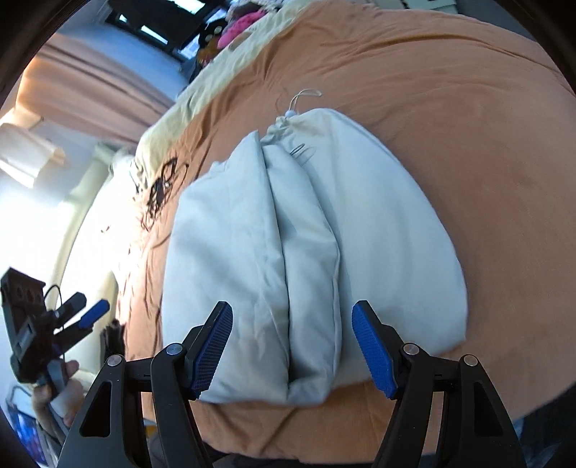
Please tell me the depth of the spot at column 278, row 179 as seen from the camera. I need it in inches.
I'd estimate 9.1 inches.

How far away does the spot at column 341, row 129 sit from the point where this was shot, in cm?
Its depth is about 22.4 centimetres.

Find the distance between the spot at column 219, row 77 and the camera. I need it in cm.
76.4 centimetres from the camera.

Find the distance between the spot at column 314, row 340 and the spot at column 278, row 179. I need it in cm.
Estimated: 16.6 centimetres.

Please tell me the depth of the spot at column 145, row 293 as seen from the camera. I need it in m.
Close to 0.578 metres.

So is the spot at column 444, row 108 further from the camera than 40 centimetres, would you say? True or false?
false

